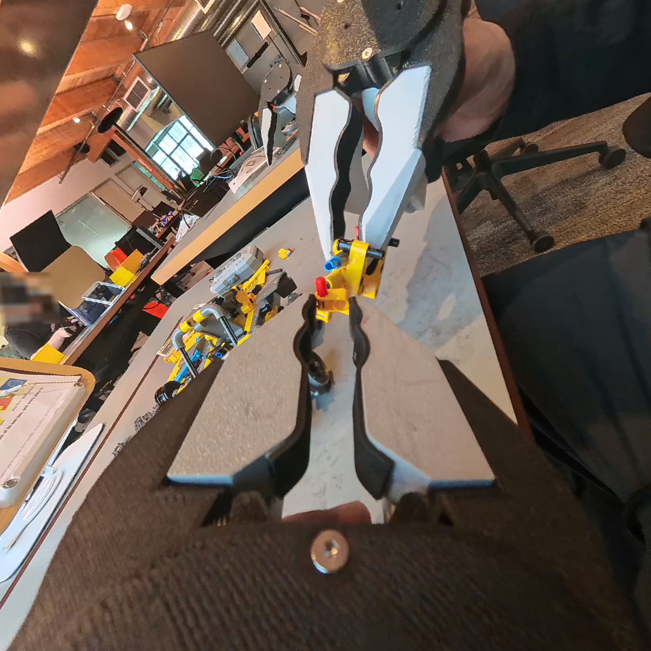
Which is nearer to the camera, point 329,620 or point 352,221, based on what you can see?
point 329,620

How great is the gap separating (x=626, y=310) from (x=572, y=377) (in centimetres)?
6.1

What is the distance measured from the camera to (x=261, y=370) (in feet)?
0.299

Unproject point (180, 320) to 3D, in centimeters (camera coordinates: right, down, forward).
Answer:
(-31.6, -0.9, 70.9)

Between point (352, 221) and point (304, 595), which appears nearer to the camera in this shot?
point (304, 595)

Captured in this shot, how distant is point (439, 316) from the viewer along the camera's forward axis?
0.211 meters

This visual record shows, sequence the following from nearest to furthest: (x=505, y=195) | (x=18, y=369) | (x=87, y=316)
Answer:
(x=18, y=369) < (x=505, y=195) < (x=87, y=316)

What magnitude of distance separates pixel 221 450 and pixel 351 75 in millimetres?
204

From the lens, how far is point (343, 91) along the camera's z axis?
189mm

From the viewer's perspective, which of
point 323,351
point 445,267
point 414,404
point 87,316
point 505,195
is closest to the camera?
point 414,404

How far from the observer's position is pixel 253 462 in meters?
0.067

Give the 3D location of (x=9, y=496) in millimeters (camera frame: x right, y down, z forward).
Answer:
(-366, 199, 378)

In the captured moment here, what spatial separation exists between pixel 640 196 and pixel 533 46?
1.098 meters

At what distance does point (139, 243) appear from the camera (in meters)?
4.215

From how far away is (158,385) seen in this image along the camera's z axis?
1.692 feet

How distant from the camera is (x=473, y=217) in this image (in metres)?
1.387

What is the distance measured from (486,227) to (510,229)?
4.53 inches

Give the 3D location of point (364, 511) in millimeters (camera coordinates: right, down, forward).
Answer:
(13, 62, 105)

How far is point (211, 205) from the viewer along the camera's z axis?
1.042 m

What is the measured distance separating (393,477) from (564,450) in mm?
281

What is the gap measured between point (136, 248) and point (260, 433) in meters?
4.936

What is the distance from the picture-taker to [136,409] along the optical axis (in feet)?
1.687

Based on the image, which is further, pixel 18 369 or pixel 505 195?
pixel 505 195
